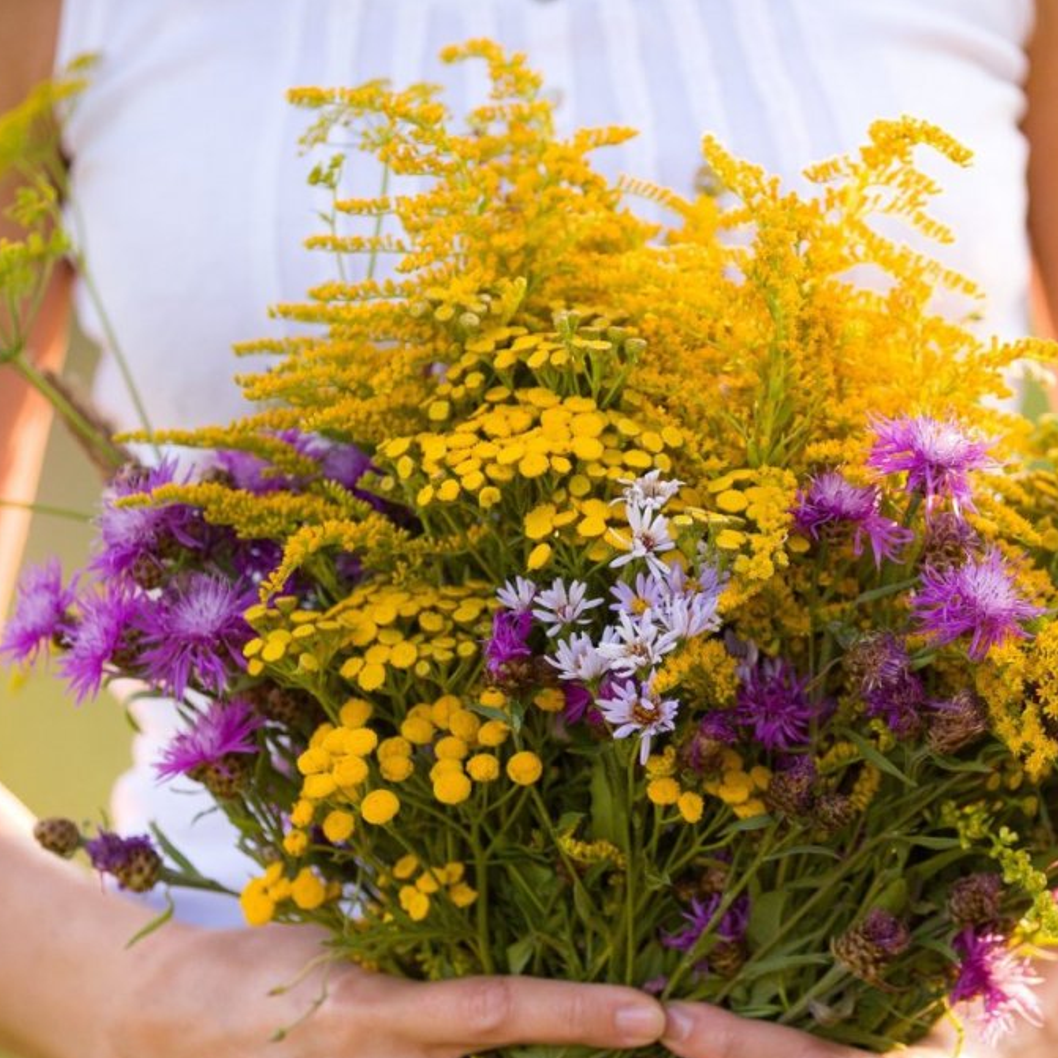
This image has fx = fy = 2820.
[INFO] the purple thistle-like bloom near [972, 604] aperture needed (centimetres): 3.2
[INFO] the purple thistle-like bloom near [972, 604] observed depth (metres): 0.674
